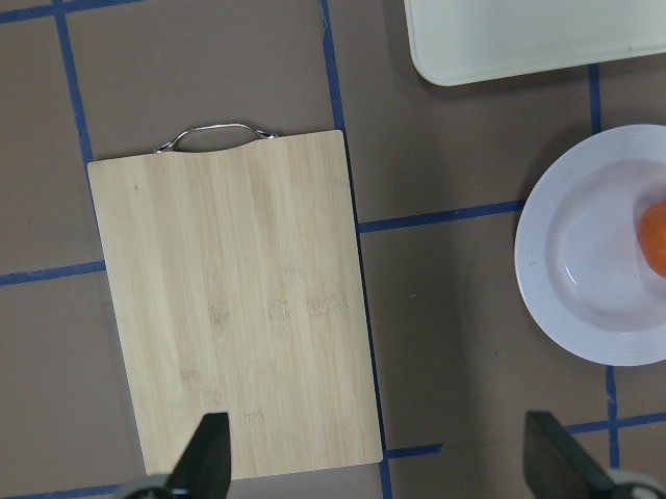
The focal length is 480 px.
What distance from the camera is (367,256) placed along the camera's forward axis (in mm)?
475

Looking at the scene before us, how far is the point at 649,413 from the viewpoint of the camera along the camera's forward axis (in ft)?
1.628

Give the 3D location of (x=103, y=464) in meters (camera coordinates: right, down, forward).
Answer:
(-0.245, 0.225, 0.508)

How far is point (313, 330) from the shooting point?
0.480m

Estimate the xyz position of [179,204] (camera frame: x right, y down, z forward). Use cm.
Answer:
(-15.0, -4.5, 46.3)

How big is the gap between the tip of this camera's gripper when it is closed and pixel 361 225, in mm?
321

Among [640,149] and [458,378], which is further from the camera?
[458,378]

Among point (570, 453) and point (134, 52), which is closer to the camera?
point (570, 453)

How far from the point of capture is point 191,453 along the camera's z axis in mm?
122

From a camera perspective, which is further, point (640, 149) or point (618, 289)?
point (618, 289)

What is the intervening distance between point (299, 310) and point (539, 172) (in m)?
0.268

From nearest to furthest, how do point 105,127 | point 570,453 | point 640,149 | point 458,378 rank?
point 570,453 → point 640,149 → point 105,127 → point 458,378

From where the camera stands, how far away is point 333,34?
1.463ft

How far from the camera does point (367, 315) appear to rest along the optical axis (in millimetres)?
484

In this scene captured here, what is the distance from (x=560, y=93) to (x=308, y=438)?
41.7 cm

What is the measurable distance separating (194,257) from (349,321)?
0.539 feet

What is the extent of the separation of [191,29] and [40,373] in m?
0.376

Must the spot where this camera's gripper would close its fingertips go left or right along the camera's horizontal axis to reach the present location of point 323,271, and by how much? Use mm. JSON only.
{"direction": "left", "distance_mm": 25}

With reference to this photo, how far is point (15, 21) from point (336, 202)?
1.126 feet

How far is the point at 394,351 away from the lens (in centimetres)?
48.8

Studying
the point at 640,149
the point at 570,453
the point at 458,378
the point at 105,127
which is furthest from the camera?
the point at 458,378

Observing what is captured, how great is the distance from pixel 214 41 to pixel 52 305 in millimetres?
305

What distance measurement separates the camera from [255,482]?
50.9 centimetres

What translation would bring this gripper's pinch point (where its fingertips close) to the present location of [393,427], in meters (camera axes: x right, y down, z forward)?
(0.048, 0.125, 0.340)

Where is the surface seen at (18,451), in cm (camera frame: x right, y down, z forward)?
(-33.6, 21.2, 50.7)

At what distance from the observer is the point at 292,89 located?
45.3 centimetres

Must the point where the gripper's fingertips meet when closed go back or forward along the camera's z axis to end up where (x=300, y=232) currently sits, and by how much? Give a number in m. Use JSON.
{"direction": "forward", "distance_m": 0.306}
